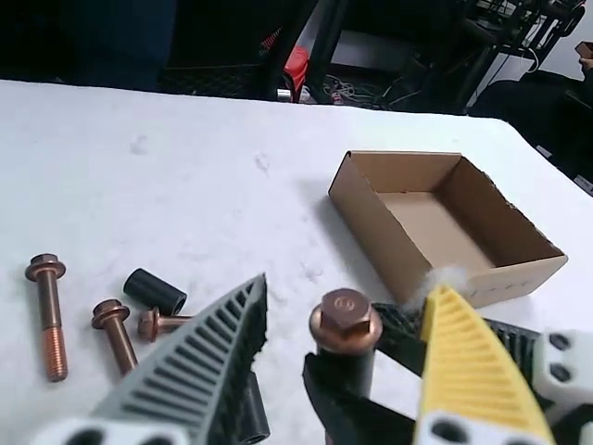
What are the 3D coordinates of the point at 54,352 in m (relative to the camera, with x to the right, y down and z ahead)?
(-0.115, 0.066, 0.206)

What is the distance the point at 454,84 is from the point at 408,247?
5.902 ft

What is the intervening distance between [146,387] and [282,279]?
20.2cm

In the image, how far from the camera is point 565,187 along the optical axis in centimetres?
55.2

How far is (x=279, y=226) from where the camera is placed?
0.321m

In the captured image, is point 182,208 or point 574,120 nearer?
point 182,208

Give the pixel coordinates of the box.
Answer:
(372, 217)

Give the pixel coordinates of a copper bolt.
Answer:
(345, 320)

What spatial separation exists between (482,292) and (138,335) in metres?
0.243

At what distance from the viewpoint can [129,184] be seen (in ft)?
0.994

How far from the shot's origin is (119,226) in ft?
0.906

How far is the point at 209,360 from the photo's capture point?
9.4 centimetres

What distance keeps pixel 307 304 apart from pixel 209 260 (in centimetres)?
7.2

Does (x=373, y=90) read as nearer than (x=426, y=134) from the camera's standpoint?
No

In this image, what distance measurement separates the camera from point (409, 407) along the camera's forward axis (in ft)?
0.833

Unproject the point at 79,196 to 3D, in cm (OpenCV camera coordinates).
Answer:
(-14.1, -1.5, 28.2)

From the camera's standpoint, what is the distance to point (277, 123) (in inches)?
16.61

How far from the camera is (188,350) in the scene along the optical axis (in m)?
0.096

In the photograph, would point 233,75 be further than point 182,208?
Yes
